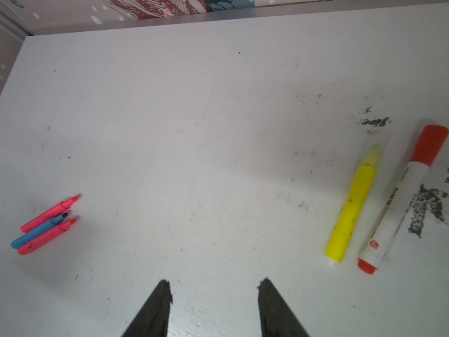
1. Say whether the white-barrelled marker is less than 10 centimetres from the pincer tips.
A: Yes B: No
B
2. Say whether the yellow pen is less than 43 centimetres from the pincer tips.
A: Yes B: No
A
